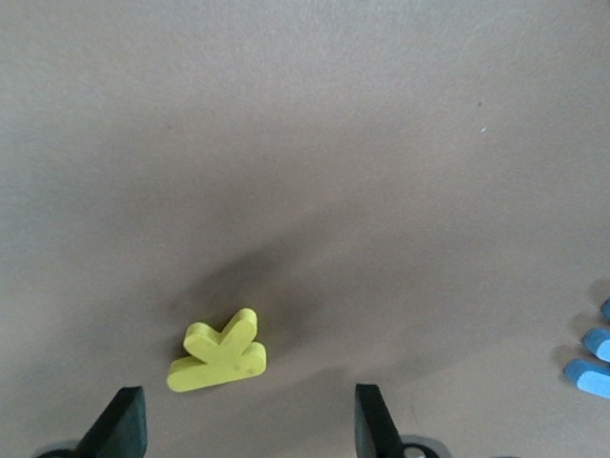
Question: Estimate the camera's range to the spot at pixel (401, 312). Give it in centimetres. Roughly is fine. Answer in a sentence.
Answer: The camera sees the spot at pixel (401, 312) at a depth of 17 cm.

Question: How far off is the spot at pixel (249, 277) from whoever took this picture? Give it in centimetres. Roughly is fine. Answer in a sentence.
Answer: Relative to the camera, the spot at pixel (249, 277) sits at a depth of 16 cm.

Question: From where this photo was taken, how far away is the spot at pixel (348, 365)? Give it in centimetres. Roughly is fine. Answer in a sentence.
Answer: The camera is separated from the spot at pixel (348, 365) by 17 cm.

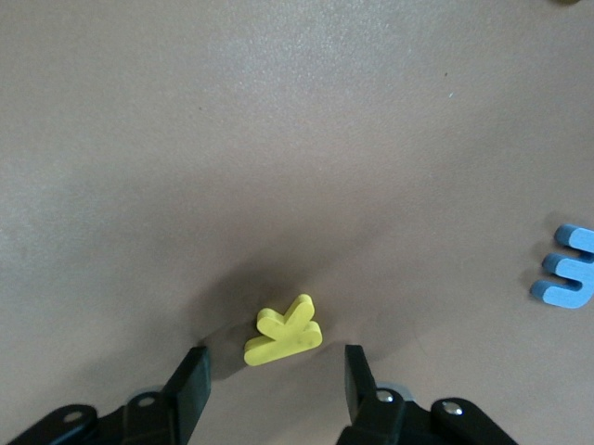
Question: Estimate the camera's range to the spot at pixel (124, 218). Give it in centimetres. Roughly is fine. Answer in a sentence.
Answer: The camera sees the spot at pixel (124, 218) at a depth of 14 cm.

Question: How far off is the spot at pixel (337, 137) from whoever took this picture? Give it in centimetres. Roughly is fine. Answer in a sentence.
Answer: Relative to the camera, the spot at pixel (337, 137) sits at a depth of 14 cm.

Question: From where this photo was taken, how far away is the spot at pixel (495, 351)? Give it in centimetres. Roughly is fine. Answer in a sentence.
Answer: The camera is separated from the spot at pixel (495, 351) by 17 cm.

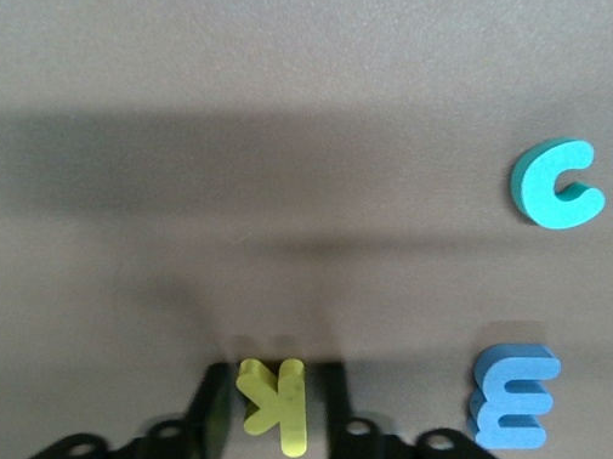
Question: Estimate the camera's range to the spot at pixel (291, 310). Give it in centimetres. Roughly is fine. Answer in a sentence.
Answer: The camera sees the spot at pixel (291, 310) at a depth of 15 cm.

Question: How far off is the spot at pixel (257, 389) from whoever took this picture? Give it in centimetres. Roughly is fine. Answer in a sentence.
Answer: Relative to the camera, the spot at pixel (257, 389) sits at a depth of 15 cm.

Question: From where this photo was taken, how far away is the spot at pixel (89, 276)? Give it in centimetres. Roughly is fine. Answer in a sentence.
Answer: The camera is separated from the spot at pixel (89, 276) by 14 cm.

